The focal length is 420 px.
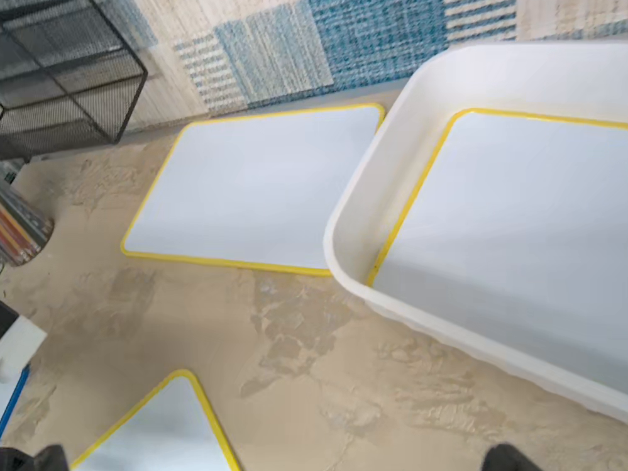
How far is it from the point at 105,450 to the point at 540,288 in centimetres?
39.2

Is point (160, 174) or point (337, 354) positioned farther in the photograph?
point (160, 174)

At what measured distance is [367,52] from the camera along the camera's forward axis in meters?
0.531

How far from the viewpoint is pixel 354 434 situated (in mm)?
320

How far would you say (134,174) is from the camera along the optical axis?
0.604 m

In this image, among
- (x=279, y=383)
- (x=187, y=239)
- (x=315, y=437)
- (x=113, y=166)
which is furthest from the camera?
(x=113, y=166)

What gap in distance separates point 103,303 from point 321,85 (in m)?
0.381

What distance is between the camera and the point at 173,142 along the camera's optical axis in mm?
615

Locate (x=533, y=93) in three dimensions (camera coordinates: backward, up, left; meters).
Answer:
(-0.394, 0.118, -0.192)

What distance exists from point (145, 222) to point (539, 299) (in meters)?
0.438

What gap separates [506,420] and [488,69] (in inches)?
10.81

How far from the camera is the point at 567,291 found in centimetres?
32.4

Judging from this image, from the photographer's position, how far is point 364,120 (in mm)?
496

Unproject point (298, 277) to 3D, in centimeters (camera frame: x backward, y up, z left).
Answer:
(-41.1, -3.8, 1.7)

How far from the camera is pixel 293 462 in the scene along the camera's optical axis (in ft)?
1.060

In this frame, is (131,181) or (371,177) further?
(131,181)

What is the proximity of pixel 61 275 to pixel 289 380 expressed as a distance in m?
0.367

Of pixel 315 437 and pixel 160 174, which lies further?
pixel 160 174

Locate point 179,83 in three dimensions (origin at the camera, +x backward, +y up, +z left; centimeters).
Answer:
(-61.1, 20.9, 20.1)

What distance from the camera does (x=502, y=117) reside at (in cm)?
41.6

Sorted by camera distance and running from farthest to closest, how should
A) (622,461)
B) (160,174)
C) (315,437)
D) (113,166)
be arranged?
1. (113,166)
2. (160,174)
3. (315,437)
4. (622,461)

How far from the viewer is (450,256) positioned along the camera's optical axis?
36.7 cm

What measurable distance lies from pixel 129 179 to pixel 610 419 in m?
0.589
